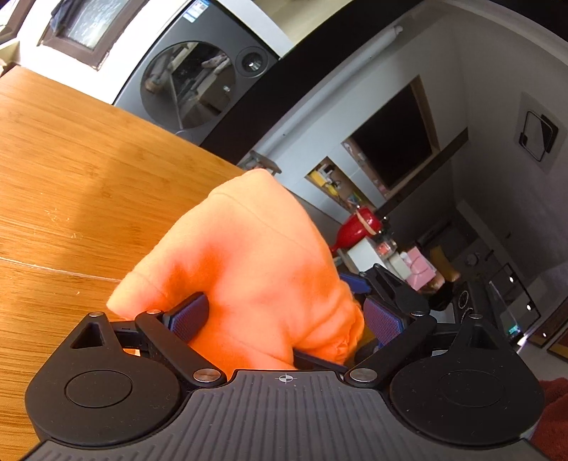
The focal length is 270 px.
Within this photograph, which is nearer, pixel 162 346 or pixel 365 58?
pixel 162 346

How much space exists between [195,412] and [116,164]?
0.812 ft

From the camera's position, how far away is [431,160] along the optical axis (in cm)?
378.7

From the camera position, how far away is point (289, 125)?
2.09 m

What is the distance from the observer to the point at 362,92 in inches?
87.10

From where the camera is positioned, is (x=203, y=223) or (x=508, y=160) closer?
(x=203, y=223)

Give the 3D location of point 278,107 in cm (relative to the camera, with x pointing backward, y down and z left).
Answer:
(-157.8, -81.3, 3.4)

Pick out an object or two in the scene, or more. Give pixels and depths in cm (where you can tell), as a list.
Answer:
- grey washing machine [198, 82]: 121.7 cm
- orange fleece garment [248, 269]: 15.1 cm
- dark red cloth [553, 419]
- wooden table [89, 169]: 18.3 cm

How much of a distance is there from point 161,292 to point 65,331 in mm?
62

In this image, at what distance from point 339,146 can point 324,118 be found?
19.96 inches

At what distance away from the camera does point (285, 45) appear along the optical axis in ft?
4.13

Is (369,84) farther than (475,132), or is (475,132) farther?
(475,132)

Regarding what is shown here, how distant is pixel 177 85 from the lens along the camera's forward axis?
46.18 inches

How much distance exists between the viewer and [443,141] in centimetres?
351.2

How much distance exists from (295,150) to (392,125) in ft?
4.23

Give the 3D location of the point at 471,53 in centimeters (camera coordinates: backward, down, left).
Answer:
(-194.9, -208.9, -216.2)

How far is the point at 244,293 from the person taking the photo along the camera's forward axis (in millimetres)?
147

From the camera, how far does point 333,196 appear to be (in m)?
3.42
